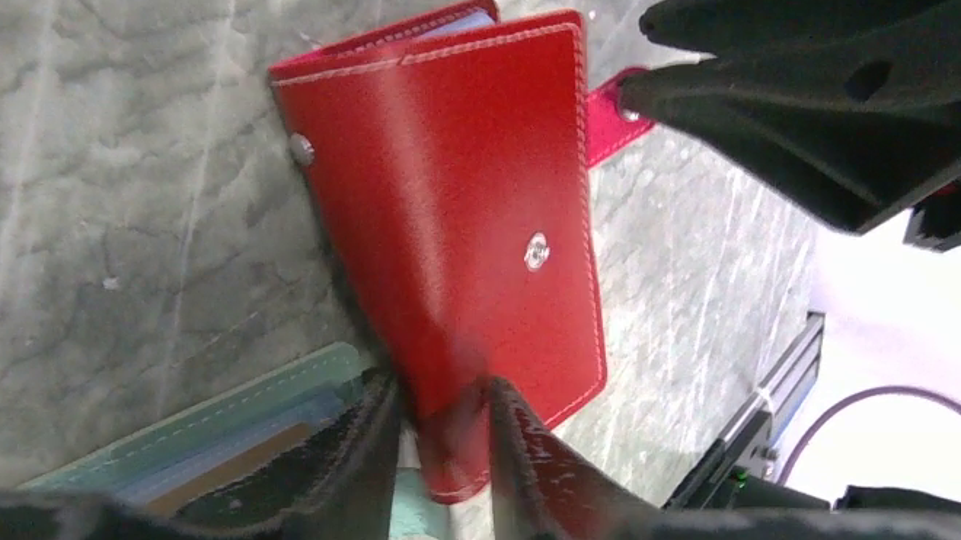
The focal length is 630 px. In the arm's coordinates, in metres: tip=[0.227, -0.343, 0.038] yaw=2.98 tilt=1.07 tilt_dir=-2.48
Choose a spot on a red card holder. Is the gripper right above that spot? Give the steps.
Red card holder: pixel (439, 120)
Spot straight below the gripper: (444, 387)
Gap right in the image ~ -0.012 m
Gap up in the image ~ 0.060 m
Image right, in the arm's axes = (cos(yaw), sin(yaw)) = (cos(2.98), sin(2.98)) = (-0.987, 0.161)
Image up, in the arm's axes = (-sin(yaw), cos(yaw)) = (-0.161, -0.987)
Move = gap right * image right + gap up * image up = -0.012 * (-0.987, 0.161) + 0.060 * (-0.161, -0.987) = (0.002, -0.061) m
Goal = tip + move = (0.227, -0.343) + (0.002, -0.061) = (0.229, -0.404) m
Distance to move = sqrt(0.002**2 + (-0.061)**2) = 0.061 m
Lined up (within 0.02 m)? 0.061 >= 0.02, so no
